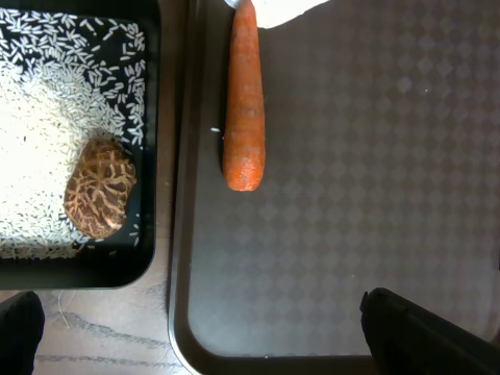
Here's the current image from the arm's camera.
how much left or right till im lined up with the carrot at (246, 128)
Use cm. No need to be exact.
Right 3 centimeters.
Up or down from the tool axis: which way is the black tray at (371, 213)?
Down.
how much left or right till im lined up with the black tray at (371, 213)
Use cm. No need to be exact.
Right 13 centimeters.
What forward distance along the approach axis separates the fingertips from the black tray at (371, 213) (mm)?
160 millimeters.
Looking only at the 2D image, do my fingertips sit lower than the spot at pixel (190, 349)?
No.
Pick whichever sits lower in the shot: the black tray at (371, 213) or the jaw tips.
The jaw tips.
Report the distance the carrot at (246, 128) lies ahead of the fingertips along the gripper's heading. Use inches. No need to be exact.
6 inches.
